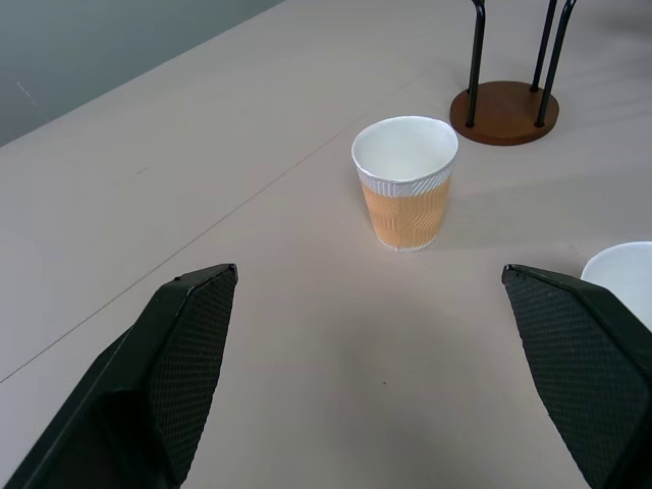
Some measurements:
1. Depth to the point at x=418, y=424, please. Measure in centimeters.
Roughly 22.5 centimeters.
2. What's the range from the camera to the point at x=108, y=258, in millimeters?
Around 366 millimeters.
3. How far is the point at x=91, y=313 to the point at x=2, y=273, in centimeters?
It comes to 13.2 centimeters.
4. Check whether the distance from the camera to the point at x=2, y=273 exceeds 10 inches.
Yep
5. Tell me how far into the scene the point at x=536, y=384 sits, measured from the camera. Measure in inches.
3.5 inches from the camera.
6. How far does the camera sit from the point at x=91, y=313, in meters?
Around 0.326 meters.
